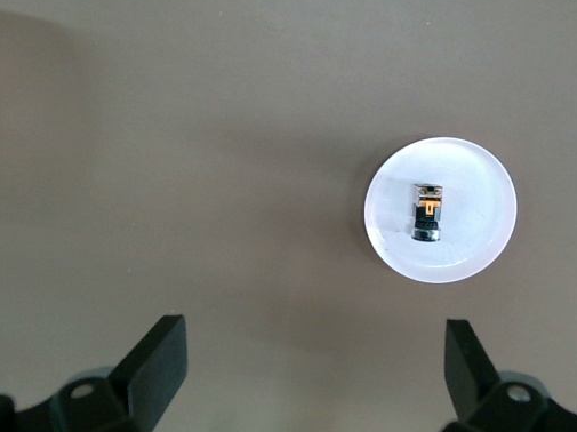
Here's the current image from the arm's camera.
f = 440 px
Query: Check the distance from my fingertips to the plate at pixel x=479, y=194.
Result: 42.0 centimeters
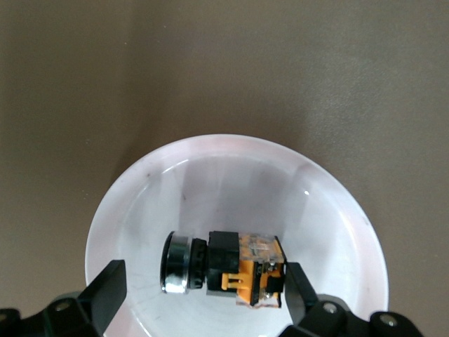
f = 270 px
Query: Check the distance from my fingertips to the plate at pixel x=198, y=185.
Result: 5.1 centimeters
